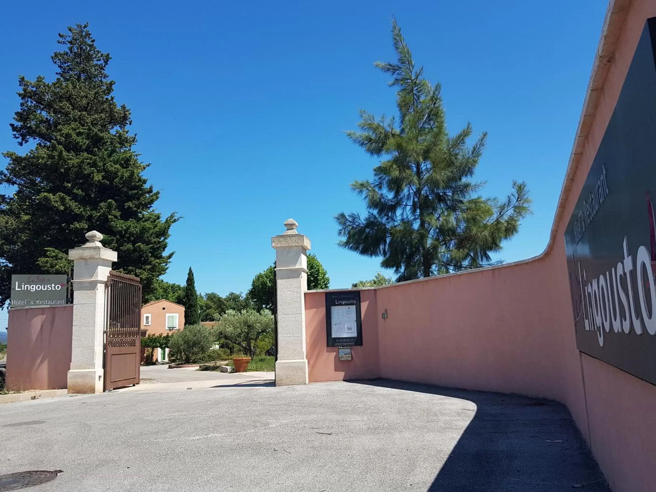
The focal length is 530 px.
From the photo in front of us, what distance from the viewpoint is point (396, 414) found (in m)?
7.71

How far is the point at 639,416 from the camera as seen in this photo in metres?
3.02

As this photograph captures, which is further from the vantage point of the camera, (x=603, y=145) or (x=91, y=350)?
(x=91, y=350)

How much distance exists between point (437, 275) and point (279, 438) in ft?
19.2

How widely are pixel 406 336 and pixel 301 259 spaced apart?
300 cm

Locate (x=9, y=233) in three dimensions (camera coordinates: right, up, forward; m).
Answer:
(-15.50, 0.60, 25.68)

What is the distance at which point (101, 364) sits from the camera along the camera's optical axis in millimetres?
12730

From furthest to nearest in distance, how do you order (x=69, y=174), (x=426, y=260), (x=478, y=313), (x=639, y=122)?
(x=69, y=174) → (x=426, y=260) → (x=478, y=313) → (x=639, y=122)

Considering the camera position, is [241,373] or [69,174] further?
[69,174]

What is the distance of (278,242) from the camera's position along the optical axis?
12353 millimetres

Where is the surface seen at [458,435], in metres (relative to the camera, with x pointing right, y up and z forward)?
(1.54, -2.24, 6.22)

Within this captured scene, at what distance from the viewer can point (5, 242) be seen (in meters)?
25.9

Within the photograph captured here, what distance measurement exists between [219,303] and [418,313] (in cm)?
6906

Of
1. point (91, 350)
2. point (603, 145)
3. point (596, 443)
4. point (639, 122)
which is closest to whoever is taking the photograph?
point (639, 122)

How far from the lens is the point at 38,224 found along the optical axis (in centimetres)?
2447

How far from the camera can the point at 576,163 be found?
488 cm

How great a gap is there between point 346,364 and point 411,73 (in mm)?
11166

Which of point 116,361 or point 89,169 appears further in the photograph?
point 89,169

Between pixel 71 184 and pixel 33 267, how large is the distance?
448 centimetres

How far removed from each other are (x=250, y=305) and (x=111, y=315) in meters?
41.8

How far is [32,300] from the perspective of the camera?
17412 mm

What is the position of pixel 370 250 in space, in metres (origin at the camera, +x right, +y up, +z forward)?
(1.43, -0.14, 17.53)

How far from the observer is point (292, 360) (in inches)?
470
